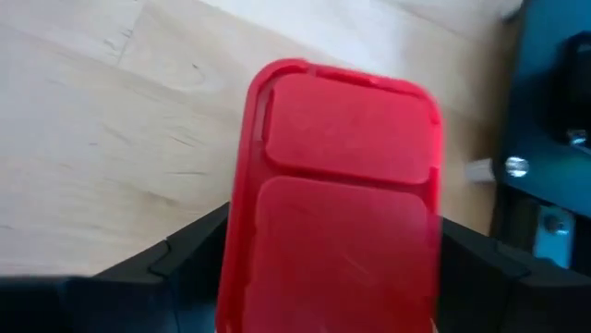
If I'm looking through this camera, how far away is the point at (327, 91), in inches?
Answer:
2.8 in
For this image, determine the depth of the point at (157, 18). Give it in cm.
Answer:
14.1 cm
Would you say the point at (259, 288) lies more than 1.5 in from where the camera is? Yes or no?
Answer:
yes
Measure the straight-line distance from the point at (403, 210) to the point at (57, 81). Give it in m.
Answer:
0.148 m
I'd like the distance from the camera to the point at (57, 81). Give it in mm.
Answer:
129 mm
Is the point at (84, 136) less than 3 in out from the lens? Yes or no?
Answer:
no
